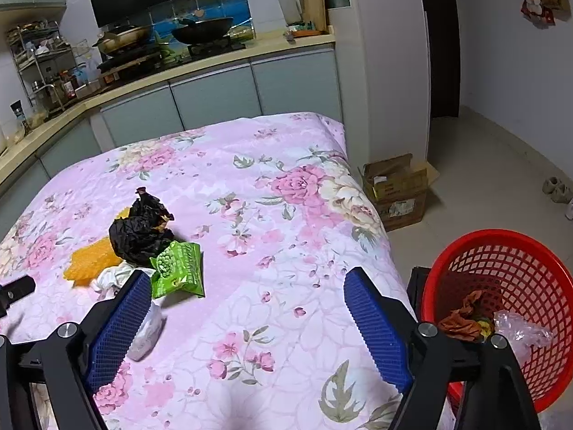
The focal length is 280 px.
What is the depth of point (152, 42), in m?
1.349
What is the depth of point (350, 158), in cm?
132.1
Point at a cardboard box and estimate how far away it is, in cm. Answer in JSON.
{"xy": [400, 187], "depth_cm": 99.9}
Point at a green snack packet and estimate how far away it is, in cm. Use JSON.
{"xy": [180, 269], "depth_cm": 24.4}
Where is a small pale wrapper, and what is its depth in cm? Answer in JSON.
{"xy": [149, 331], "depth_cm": 20.6}
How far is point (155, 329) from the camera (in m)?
0.212
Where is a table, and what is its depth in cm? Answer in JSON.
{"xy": [259, 356], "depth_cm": 18.2}
